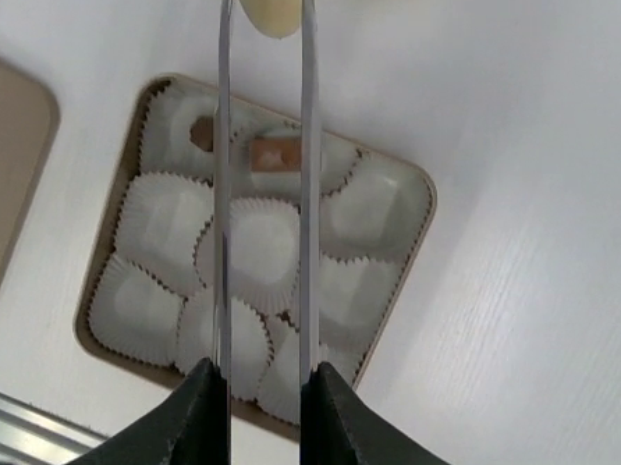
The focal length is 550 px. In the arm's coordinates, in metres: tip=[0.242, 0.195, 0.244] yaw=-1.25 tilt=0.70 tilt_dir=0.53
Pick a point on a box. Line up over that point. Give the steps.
Box: at (423, 201)
Spot straight below the gripper: (328, 272)
Gap right in the picture: about 0.056 m
Gap up in the picture: about 0.046 m
Picture right, in the arm's axes = (cos(yaw), sin(yaw)) = (cos(-1.25), sin(-1.25)) = (0.315, -0.949)
Picture up, in the arm's axes = (-sin(yaw), cos(yaw)) = (0.949, 0.315)
Move = gap right * picture right + gap up * picture up = 0.056 * (0.315, -0.949) + 0.046 * (0.949, 0.315) = (0.061, -0.039) m
Target = tip + move = (0.242, 0.195) + (0.061, -0.039) = (0.303, 0.156) m
Distance to move = sqrt(0.061^2 + (-0.039)^2) = 0.072 m
Lined up to begin with (within 0.02 m)? 0.072 >= 0.02, so no
